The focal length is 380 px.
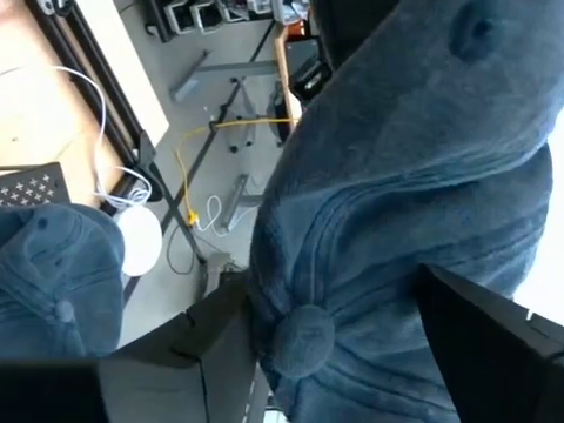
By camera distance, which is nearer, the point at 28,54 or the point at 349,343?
the point at 349,343

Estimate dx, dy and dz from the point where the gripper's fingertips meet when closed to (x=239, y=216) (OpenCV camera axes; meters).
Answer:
(-0.381, 0.027, 3.211)

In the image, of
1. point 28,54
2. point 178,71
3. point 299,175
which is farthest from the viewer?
point 178,71

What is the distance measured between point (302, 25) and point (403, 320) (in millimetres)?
2296

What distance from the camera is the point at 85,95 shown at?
2.087ft

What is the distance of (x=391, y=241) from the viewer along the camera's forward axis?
0.096 metres

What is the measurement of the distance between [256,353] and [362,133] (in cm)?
6.0

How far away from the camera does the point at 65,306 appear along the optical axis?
0.290 metres

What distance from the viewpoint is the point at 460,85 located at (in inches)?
3.24

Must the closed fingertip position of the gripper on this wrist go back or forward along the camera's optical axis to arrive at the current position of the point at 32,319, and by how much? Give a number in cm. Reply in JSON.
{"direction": "forward", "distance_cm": 17.6}

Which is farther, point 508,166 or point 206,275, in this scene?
point 206,275

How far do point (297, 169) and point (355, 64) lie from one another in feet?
0.090

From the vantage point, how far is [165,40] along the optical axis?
214.5 cm

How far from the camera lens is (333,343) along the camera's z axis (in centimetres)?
9.8

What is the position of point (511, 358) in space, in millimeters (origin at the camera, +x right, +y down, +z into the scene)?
(40, 25, 62)

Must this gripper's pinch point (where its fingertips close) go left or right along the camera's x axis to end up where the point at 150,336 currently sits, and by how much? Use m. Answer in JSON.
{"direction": "left", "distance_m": 0.039}

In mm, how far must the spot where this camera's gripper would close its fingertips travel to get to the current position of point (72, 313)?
262

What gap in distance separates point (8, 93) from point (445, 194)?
0.604 metres

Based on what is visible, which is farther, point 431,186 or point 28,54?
point 28,54

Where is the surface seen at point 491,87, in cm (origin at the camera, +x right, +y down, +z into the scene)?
(4.8, -2.8, 8.2)

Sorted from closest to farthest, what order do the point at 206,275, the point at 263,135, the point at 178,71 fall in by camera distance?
1. the point at 178,71
2. the point at 206,275
3. the point at 263,135

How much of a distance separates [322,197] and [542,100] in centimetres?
5.6

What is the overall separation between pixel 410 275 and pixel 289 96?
2248 mm

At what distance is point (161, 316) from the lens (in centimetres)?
232.2

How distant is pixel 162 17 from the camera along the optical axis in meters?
2.063

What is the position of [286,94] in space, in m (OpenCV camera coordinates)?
(0.030, -0.690, 2.231)

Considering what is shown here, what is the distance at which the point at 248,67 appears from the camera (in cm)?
253.1
